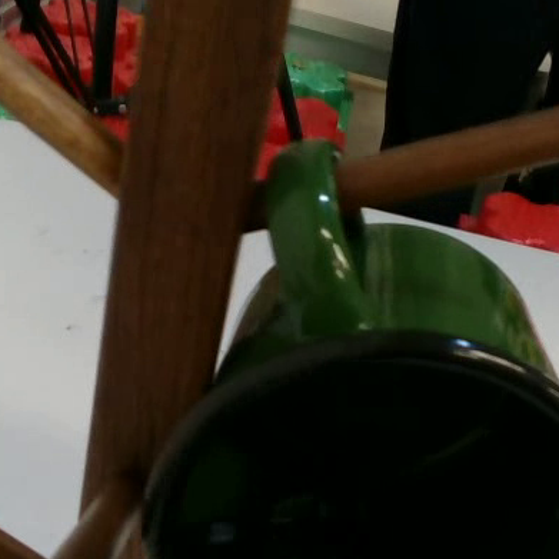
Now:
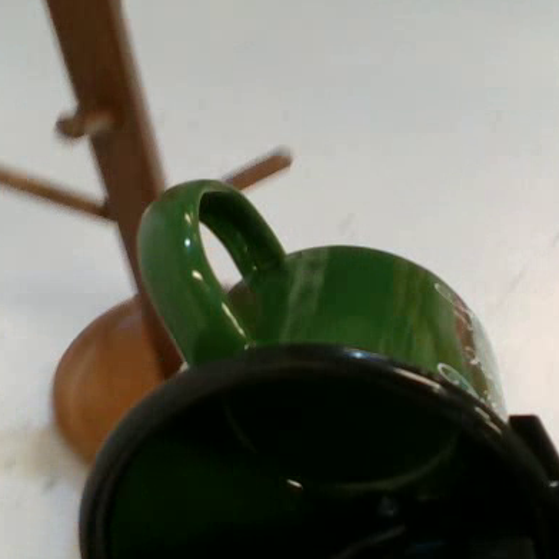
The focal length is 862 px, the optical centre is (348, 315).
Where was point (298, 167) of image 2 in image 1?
hidden
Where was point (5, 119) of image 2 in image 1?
out of view
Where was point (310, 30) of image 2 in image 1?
hidden
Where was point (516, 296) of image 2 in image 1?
out of view
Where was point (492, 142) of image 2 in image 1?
out of view
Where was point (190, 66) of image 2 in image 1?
hidden
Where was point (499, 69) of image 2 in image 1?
out of view
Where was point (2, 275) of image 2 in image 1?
out of view
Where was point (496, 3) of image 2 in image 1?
out of view
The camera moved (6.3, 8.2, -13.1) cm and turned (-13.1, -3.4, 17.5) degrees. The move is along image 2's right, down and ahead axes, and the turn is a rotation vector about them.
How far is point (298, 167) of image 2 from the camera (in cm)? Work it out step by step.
In image 1: hidden, so can't triangulate
Estimated depth ≈ 64.4 cm
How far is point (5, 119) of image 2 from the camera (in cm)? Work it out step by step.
In image 1: out of view, so can't triangulate
Estimated depth ≈ 71.7 cm
